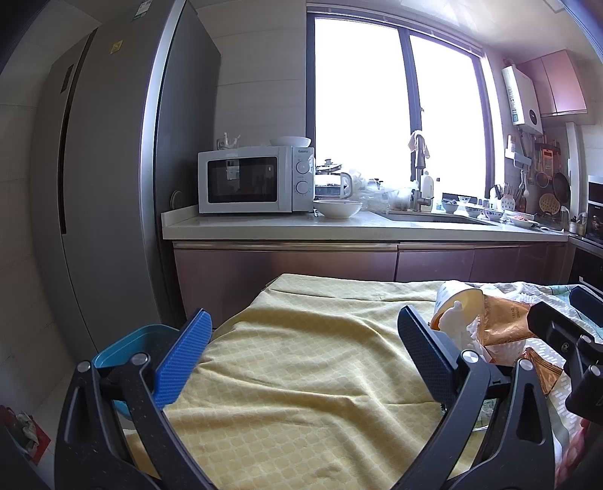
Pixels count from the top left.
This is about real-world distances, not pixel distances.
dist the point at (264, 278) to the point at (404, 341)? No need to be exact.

around 62 cm

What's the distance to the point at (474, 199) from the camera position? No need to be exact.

around 129 cm

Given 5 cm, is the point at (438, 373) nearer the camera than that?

no

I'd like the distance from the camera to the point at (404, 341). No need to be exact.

around 10 cm

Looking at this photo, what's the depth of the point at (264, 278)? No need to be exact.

around 69 cm

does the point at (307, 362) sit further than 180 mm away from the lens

yes

